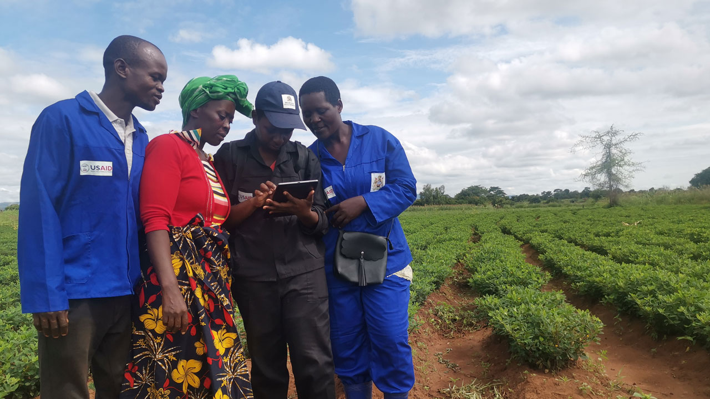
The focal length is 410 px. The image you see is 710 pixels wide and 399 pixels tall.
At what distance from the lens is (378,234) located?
270cm

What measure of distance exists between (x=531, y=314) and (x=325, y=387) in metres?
2.65

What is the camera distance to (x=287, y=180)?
2434 millimetres

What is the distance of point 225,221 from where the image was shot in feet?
7.48

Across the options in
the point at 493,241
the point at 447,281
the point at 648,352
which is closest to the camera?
the point at 648,352

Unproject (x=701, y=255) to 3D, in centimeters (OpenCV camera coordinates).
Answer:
(776, 125, 913)

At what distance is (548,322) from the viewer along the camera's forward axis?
382cm

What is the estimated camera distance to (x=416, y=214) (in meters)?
43.2

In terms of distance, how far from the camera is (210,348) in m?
1.88

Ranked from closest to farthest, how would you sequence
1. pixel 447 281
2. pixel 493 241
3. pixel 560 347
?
pixel 560 347, pixel 447 281, pixel 493 241

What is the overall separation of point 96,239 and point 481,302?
4.49m

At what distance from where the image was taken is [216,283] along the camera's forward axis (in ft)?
6.57

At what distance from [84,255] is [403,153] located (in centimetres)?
192

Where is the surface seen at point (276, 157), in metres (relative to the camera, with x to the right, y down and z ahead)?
(-0.47, -0.25, 2.46)

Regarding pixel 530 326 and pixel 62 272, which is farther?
pixel 530 326

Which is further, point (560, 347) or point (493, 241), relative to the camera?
point (493, 241)

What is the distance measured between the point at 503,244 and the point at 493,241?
2.85 feet

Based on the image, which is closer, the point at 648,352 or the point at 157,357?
the point at 157,357

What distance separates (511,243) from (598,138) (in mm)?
39571

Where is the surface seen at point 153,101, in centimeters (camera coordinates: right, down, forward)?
(-98, -48, 199)

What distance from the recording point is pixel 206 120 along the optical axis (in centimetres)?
216

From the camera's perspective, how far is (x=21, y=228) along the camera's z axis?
1606 mm

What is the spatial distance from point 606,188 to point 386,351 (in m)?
47.5
